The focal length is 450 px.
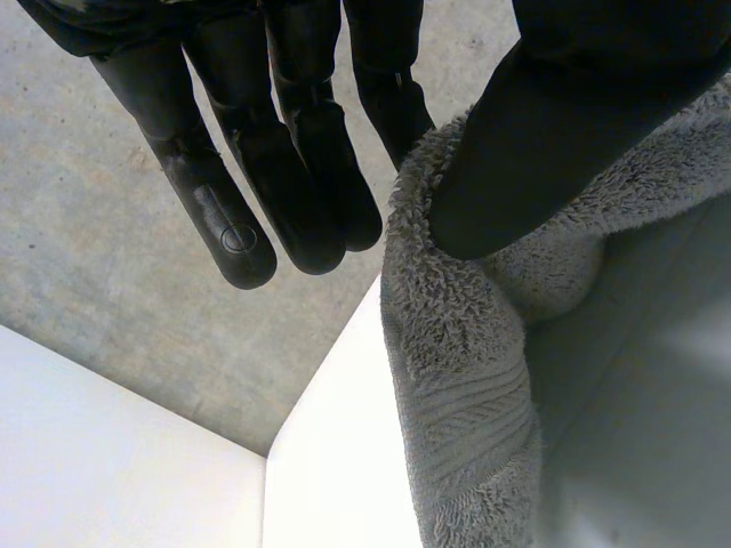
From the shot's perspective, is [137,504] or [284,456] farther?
[284,456]

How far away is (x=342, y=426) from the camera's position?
1.653ft

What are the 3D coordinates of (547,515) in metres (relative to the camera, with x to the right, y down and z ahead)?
(0.085, 0.112, 0.210)

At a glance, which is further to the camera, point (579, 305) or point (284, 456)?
point (284, 456)

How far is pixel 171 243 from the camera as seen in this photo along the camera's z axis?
69.3cm

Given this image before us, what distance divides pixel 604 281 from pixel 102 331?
700 millimetres

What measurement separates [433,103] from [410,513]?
2.088 feet

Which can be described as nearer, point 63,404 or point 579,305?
point 579,305

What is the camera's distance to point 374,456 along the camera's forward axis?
1.290ft

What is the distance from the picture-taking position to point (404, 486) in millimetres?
324

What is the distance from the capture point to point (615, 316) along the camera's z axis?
0.242 metres

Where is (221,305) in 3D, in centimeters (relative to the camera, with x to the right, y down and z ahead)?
(-23.4, 4.4, 71.9)

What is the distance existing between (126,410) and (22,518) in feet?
0.788

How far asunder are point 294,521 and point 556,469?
13.85 inches

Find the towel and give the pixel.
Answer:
[457, 344]

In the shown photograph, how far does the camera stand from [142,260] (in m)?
0.688

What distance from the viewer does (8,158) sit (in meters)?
0.636

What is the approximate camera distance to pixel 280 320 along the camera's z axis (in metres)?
0.741
